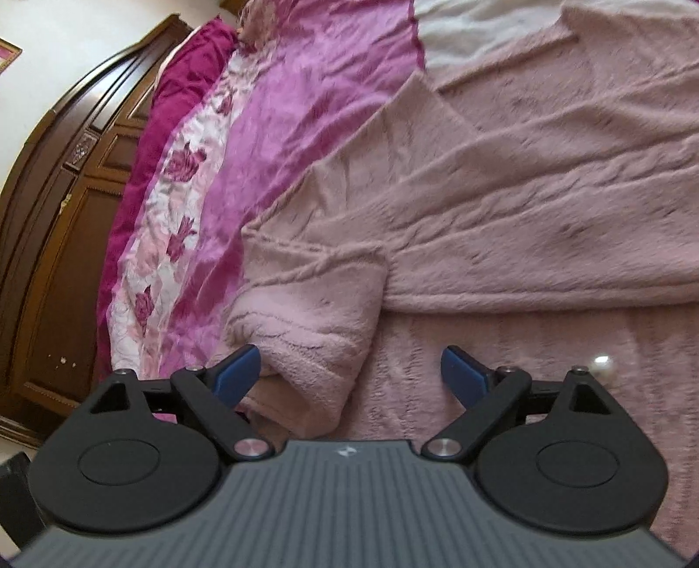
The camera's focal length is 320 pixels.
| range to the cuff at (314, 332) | 17.8 cm |
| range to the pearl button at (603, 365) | 9.7 cm |
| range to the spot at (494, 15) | 20.8 cm |
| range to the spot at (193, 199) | 56.8 cm |
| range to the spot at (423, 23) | 27.5 cm |
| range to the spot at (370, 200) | 23.9 cm |
